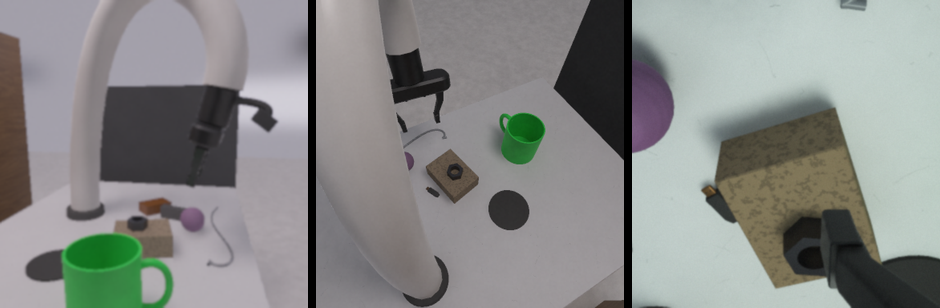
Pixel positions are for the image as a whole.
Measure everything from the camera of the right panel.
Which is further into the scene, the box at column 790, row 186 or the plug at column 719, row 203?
plug
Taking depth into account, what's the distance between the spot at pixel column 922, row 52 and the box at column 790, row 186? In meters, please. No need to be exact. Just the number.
0.10
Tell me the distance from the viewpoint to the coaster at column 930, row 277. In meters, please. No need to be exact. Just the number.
0.34
